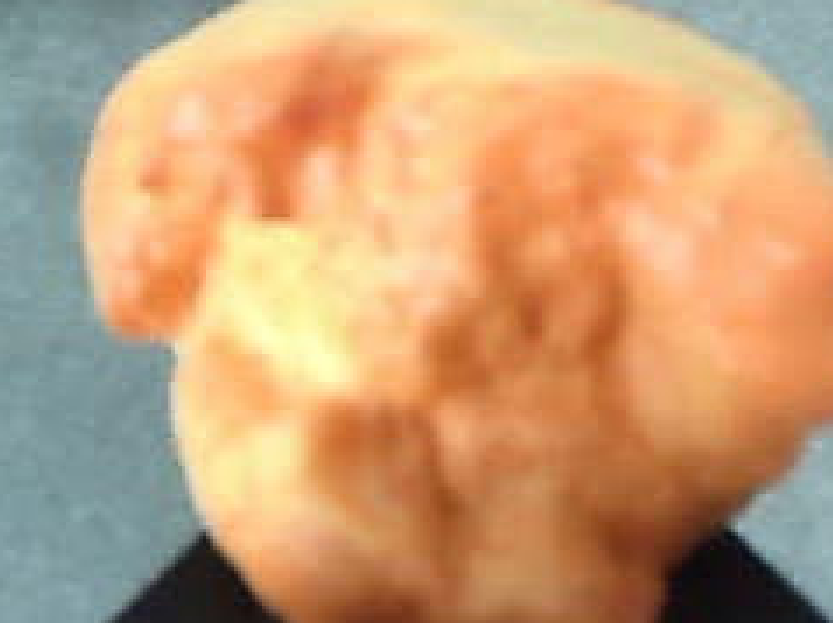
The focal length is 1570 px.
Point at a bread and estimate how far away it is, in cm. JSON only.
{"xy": [484, 313], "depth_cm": 8.4}
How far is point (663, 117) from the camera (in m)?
0.090
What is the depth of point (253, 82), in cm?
9.1
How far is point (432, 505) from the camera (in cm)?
8.2
